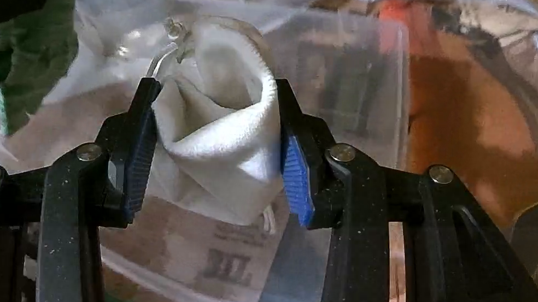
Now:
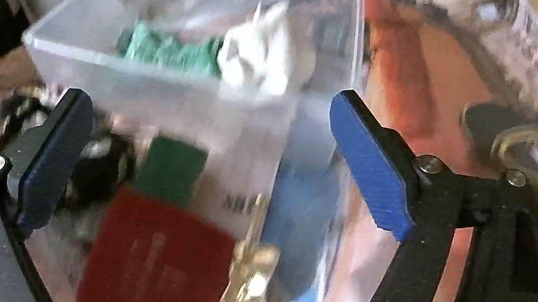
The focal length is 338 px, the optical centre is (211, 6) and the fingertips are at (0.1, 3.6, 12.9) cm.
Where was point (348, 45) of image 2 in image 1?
[375, 110]
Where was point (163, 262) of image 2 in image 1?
out of view
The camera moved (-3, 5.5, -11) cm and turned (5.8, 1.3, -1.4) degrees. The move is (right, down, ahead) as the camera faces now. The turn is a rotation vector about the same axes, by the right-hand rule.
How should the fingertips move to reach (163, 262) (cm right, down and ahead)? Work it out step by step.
Same point in image 1: out of view, so can't triangulate
Depth by eye: about 12.6 cm
Right of the camera: about -2.3 cm
Down from the camera: about 12.2 cm
Offset = (right, down, depth) - fingertips = (-2.3, 12.2, 12.6) - (0.1, 3.6, 12.9) = (-2.4, 8.6, -0.3) cm
Would the fingertips close on that exact spot? no
